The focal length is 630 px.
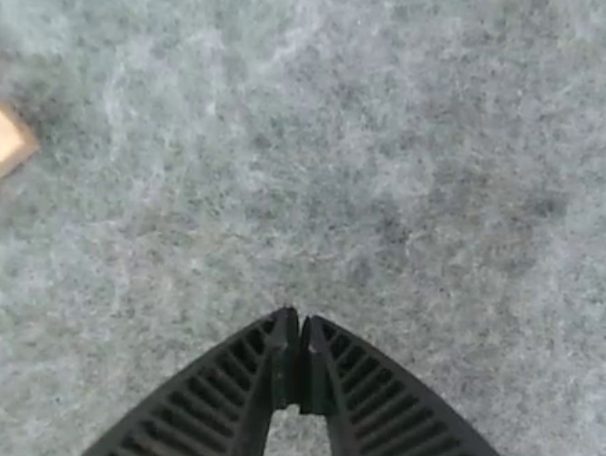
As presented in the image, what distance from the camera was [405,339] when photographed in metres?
0.148

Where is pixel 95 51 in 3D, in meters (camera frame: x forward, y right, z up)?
(0.140, -0.045, 0.039)

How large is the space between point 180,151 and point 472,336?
0.267 ft

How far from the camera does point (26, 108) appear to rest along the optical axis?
139 mm

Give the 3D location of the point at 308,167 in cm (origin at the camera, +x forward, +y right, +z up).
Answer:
(14.5, 0.1, 1.4)

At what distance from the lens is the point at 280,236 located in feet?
0.475

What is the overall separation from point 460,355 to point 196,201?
0.072m

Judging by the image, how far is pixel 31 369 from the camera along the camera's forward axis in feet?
0.463

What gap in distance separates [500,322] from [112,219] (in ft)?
0.308

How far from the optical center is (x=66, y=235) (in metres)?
0.141

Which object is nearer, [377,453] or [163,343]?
[377,453]

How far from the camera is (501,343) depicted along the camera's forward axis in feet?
0.493

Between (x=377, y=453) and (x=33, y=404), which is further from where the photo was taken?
(x=33, y=404)

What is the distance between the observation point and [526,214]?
0.490 ft

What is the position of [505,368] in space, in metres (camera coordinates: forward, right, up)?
(0.151, 0.049, -0.034)

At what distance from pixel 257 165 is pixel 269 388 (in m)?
0.052

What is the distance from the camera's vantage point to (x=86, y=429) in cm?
14.2

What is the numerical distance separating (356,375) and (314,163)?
0.052 m

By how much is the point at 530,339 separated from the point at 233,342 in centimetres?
7.6

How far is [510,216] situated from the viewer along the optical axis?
14.9 centimetres

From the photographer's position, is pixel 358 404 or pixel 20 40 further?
pixel 20 40
